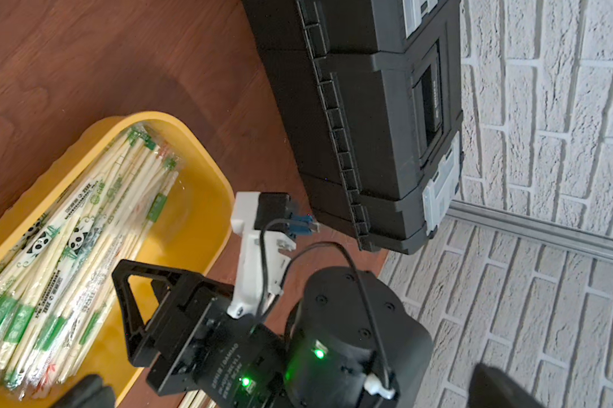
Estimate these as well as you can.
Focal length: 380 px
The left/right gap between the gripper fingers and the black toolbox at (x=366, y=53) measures 6.7 centimetres right.
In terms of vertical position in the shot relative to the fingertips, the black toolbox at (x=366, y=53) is further up.
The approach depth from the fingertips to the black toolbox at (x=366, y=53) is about 31.2 centimetres.
